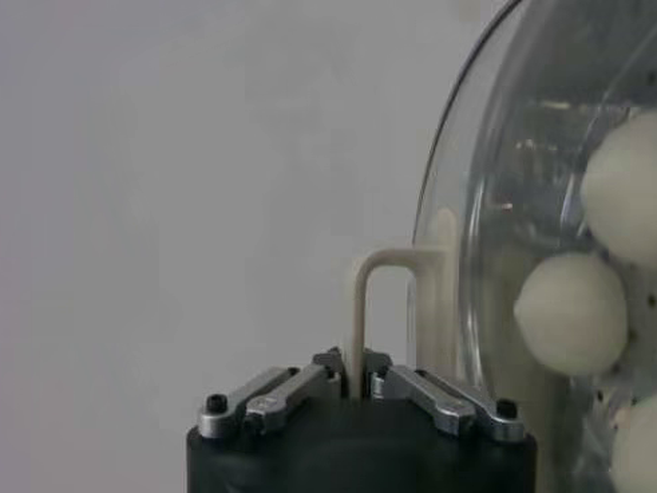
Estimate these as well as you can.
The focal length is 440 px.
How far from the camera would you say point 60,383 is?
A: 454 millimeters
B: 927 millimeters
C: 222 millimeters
A

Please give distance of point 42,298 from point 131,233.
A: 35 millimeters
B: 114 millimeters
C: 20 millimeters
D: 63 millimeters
B

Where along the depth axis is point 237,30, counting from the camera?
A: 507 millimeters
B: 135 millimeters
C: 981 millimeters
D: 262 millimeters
A

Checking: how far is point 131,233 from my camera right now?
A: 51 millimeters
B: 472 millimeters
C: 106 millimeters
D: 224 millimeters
B

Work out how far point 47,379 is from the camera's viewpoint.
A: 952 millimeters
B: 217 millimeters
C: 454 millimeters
C

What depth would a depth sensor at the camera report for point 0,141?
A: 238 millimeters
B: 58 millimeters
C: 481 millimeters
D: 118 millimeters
C

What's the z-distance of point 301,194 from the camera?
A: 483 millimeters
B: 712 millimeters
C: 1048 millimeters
A

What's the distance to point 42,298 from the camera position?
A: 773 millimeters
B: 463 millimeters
B

